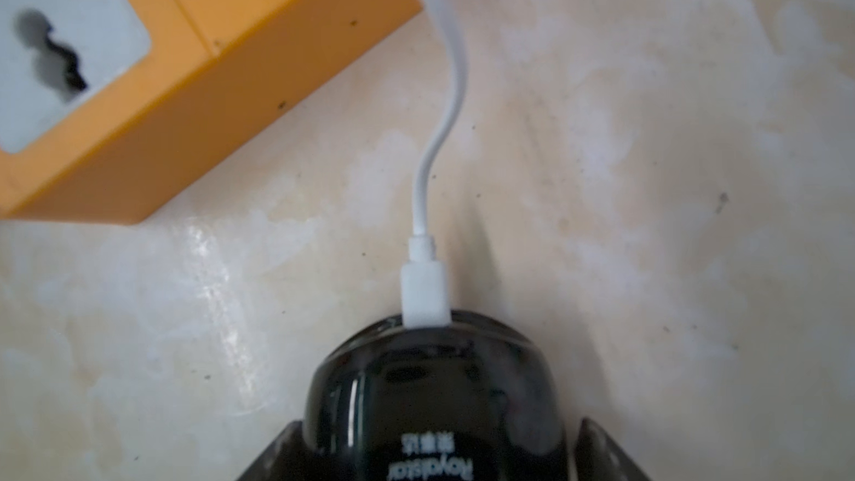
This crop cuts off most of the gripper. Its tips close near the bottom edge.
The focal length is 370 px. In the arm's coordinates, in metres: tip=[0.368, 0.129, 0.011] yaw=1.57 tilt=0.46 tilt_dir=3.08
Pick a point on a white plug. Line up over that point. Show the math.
White plug: pixel (425, 292)
Spot straight below the gripper: (443, 447)
Gap right in the picture ≈ -0.005 m
Gap up in the picture ≈ 0.039 m
Picture right, in the arm's axes = (cos(yaw), sin(yaw)) = (cos(1.57), sin(1.57)) = (0.001, 1.000)
Picture up, in the arm's axes = (-sin(yaw), cos(yaw)) = (-1.000, 0.001)
Move = gap right * picture right + gap up * picture up = -0.005 * (0.001, 1.000) + 0.039 * (-1.000, 0.001) = (-0.039, -0.005) m
Goal = tip + move = (0.368, 0.129) + (-0.039, -0.005) = (0.329, 0.124) m
Distance to move = sqrt((-0.039)^2 + (-0.005)^2) = 0.039 m
Already lined up (within 0.02 m)? 0.039 >= 0.02, so no
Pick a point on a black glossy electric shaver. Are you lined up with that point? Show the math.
Black glossy electric shaver: pixel (435, 435)
Spot straight below the gripper: (443, 447)
Gap right in the picture ≈ -0.002 m
Gap up in the picture ≈ 0.015 m
Picture right, in the arm's axes = (cos(yaw), sin(yaw)) = (cos(1.57), sin(1.57)) = (0.001, 1.000)
Picture up, in the arm's axes = (-sin(yaw), cos(yaw)) = (-1.000, 0.001)
Move = gap right * picture right + gap up * picture up = -0.002 * (0.001, 1.000) + 0.015 * (-1.000, 0.001) = (-0.015, -0.002) m
Goal = tip + move = (0.368, 0.129) + (-0.015, -0.002) = (0.353, 0.127) m
Distance to move = sqrt((-0.015)^2 + (-0.002)^2) = 0.015 m
Lined up (within 0.02 m)? 0.015 < 0.02, so yes
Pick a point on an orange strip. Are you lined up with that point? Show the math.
Orange strip: pixel (103, 98)
Spot straight below the gripper: (443, 447)
Gap right in the picture ≈ -0.064 m
Gap up in the picture ≈ 0.074 m
Picture right, in the arm's axes = (cos(yaw), sin(yaw)) = (cos(1.57), sin(1.57)) = (0.001, 1.000)
Picture up, in the arm's axes = (-sin(yaw), cos(yaw)) = (-1.000, 0.001)
Move = gap right * picture right + gap up * picture up = -0.064 * (0.001, 1.000) + 0.074 * (-1.000, 0.001) = (-0.074, -0.064) m
Goal = tip + move = (0.368, 0.129) + (-0.074, -0.064) = (0.294, 0.065) m
Distance to move = sqrt((-0.074)^2 + (-0.064)^2) = 0.098 m
Lined up (within 0.02 m)? 0.098 >= 0.02, so no
